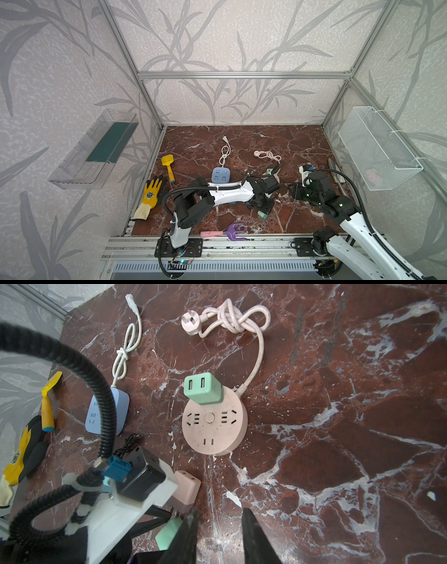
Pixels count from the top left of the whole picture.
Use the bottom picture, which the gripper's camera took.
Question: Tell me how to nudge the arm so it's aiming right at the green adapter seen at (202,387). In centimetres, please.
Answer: Left 1.6 cm, up 3.8 cm.

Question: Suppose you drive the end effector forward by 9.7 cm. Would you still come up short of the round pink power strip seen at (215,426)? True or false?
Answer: True.

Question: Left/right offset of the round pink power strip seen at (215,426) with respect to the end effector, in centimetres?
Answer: Left 0.1 cm.

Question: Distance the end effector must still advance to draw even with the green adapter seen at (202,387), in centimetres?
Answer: 13.3 cm.

